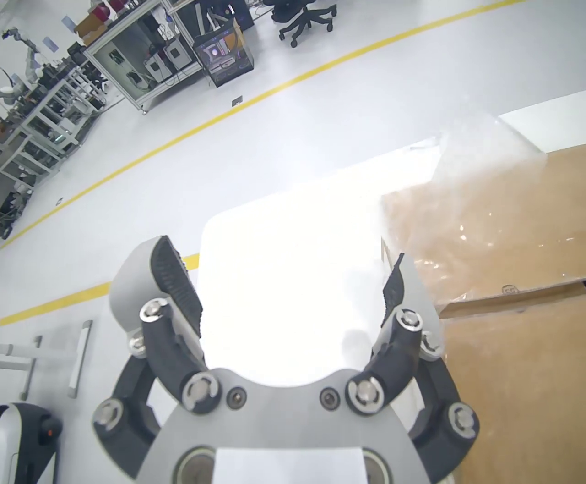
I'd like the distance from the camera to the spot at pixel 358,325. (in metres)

0.331 m or so.

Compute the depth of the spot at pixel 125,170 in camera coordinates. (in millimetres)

Roughly 2382 mm from the viewpoint.

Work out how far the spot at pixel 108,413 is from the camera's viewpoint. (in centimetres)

6.5 cm or so.

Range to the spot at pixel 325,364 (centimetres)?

I'd say 32.4 cm.

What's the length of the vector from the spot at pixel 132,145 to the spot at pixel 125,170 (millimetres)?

I'd say 462 mm.

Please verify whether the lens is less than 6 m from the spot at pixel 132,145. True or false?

true

